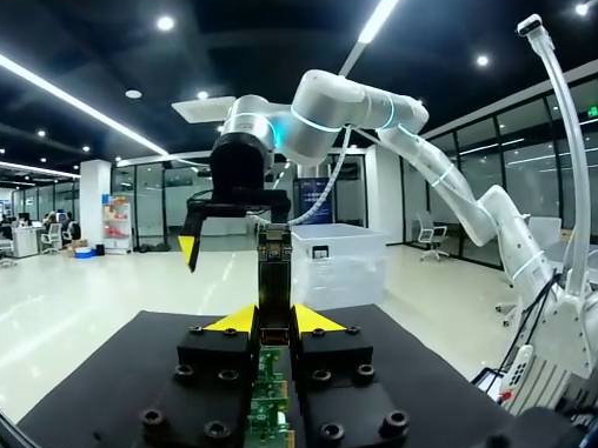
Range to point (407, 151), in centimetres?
62 cm.

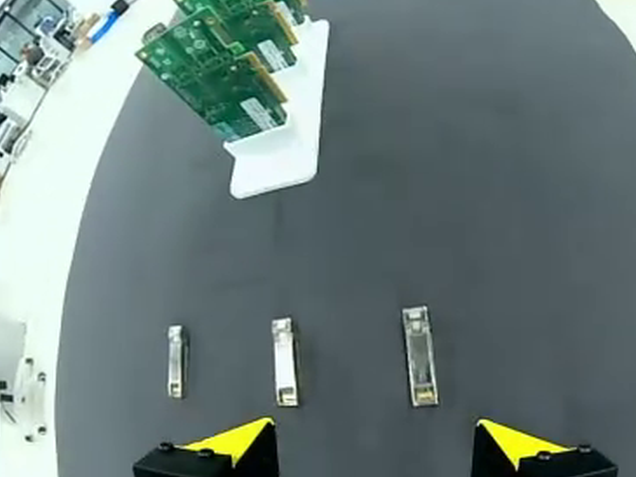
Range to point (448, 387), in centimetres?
18 cm.

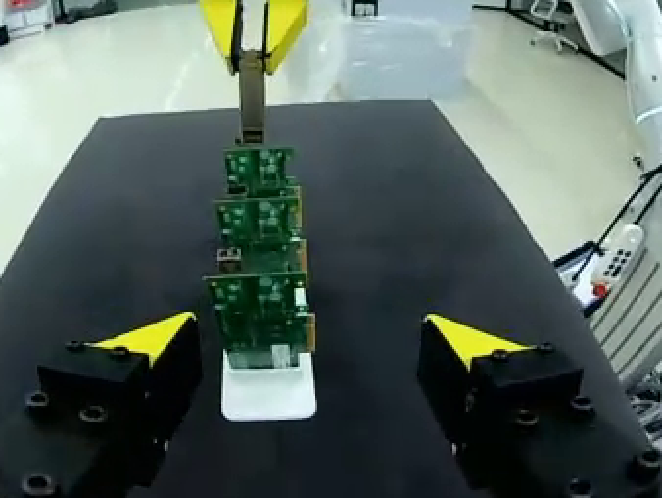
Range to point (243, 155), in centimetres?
36 cm.

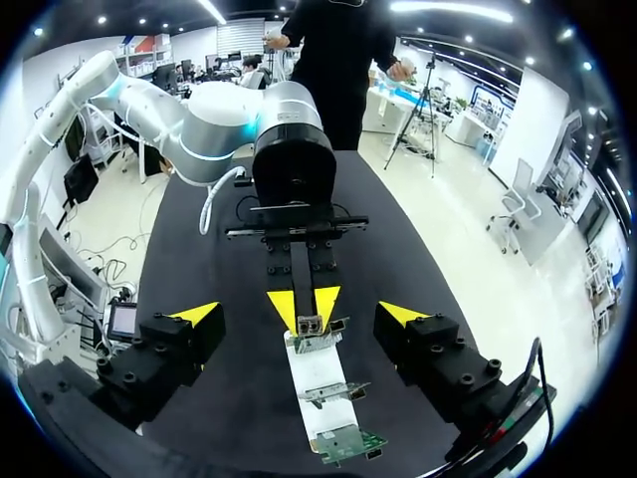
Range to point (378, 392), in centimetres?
26 cm.

